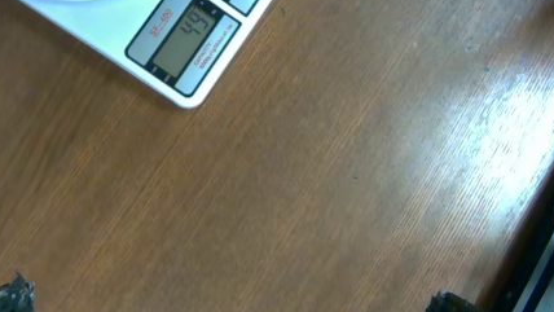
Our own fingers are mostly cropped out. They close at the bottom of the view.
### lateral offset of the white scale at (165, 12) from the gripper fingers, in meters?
left by 0.050 m

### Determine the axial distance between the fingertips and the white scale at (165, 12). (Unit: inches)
9.5 in

